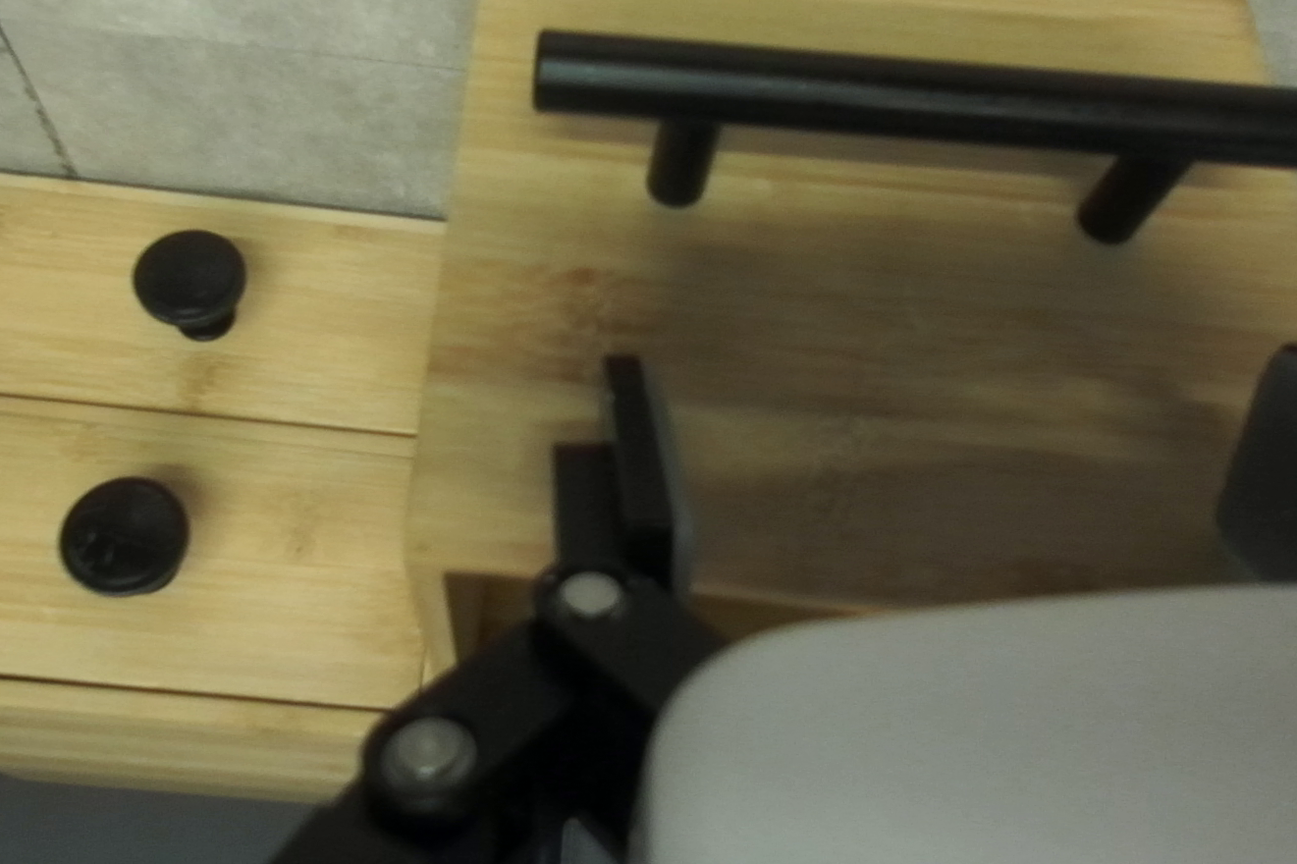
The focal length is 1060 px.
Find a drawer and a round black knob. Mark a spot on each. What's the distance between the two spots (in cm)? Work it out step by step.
Drawer: at (38, 328), depth ≈ 31.0 cm
Round black knob: at (189, 269), depth ≈ 29.8 cm
Offset across the image ≈ 5.1 cm
Depth offset = 31.0 - 29.8 = 1.2 cm
Straight-line distance = √(offset across the image² + depth offset²) = √(5.1² + 1.2²) = 5.2 cm
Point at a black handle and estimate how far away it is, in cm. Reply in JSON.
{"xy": [1158, 122], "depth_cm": 16.2}
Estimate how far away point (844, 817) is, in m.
0.069
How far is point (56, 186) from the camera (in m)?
0.336
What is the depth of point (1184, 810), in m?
0.067
